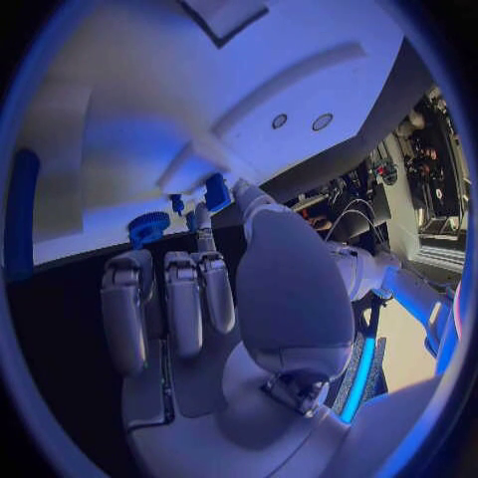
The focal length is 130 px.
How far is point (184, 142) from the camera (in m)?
0.081
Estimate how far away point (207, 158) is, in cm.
10.2
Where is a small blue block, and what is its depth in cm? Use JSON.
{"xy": [216, 191], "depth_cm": 12.6}
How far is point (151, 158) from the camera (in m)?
0.078
